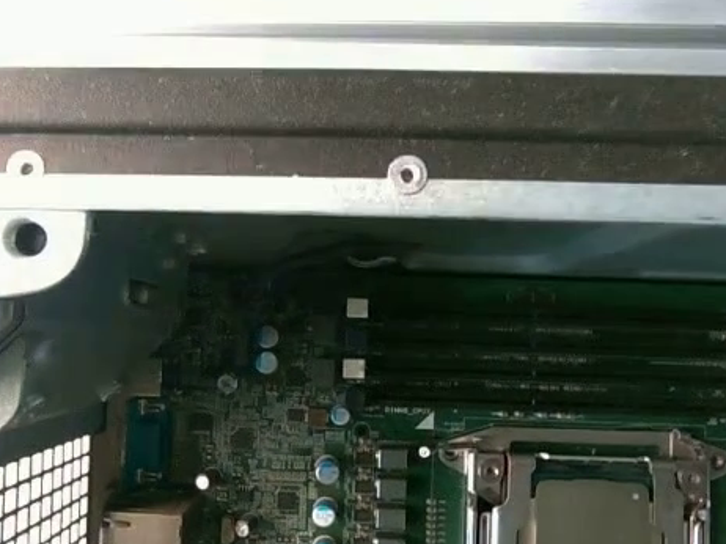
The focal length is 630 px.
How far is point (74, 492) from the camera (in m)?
0.182
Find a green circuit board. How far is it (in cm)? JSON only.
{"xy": [234, 422], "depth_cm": 22.7}
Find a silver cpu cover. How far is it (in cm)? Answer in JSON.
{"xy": [586, 540], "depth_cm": 21.1}
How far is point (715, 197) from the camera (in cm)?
7.7
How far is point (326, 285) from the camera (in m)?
0.227
